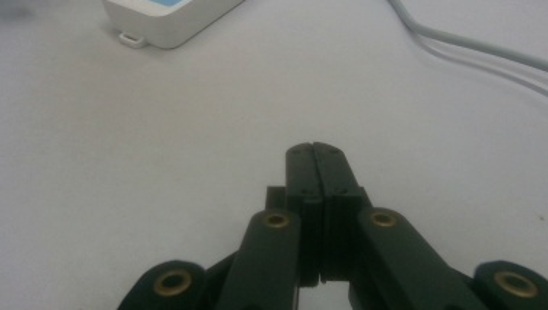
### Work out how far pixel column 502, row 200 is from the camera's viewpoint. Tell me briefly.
I'd say 0.167 metres.

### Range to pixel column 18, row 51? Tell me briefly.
About 0.241 metres from the camera.

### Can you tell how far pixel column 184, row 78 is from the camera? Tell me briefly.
Depth: 0.225 metres.

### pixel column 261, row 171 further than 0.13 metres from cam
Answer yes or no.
yes

